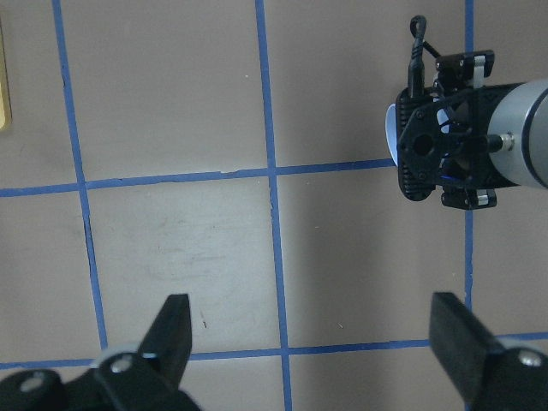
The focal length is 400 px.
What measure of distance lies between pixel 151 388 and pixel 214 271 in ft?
1.474

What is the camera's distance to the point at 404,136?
28.9cm

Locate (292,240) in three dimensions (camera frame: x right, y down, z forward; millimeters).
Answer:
(14, 46, 517)

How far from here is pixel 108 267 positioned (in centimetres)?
52.8

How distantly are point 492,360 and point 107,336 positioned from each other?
545 millimetres

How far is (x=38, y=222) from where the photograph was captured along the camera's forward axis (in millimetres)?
521

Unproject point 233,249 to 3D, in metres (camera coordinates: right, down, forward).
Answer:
(-0.062, 0.059, 0.521)

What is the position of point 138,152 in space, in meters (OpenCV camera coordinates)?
(-0.180, -0.065, 0.504)

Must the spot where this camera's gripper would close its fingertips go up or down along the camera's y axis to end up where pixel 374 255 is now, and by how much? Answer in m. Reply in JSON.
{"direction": "down", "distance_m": 0.027}

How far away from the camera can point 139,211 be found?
51.6 cm

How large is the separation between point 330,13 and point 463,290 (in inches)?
15.23

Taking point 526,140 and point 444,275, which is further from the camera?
point 444,275

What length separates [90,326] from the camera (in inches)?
21.34

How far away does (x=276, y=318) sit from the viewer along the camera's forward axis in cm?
53.4

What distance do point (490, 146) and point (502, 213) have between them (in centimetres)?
28.8

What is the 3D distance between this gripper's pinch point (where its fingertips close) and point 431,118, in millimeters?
187

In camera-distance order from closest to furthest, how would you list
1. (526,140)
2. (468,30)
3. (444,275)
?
(526,140), (468,30), (444,275)

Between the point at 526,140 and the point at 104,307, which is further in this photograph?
the point at 104,307

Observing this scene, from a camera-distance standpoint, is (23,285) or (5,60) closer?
(5,60)

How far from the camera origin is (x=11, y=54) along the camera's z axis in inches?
19.24

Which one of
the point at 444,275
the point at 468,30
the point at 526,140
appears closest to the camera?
the point at 526,140

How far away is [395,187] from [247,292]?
0.769 ft

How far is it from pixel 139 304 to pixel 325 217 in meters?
0.275

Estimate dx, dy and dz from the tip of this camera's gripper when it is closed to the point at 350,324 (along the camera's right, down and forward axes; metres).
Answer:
(0.081, 0.120, 0.373)

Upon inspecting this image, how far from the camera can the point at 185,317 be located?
0.137m

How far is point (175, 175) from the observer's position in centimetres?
50.8

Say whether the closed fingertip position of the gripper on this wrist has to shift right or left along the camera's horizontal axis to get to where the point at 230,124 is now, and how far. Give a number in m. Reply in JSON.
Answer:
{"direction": "left", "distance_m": 0.074}
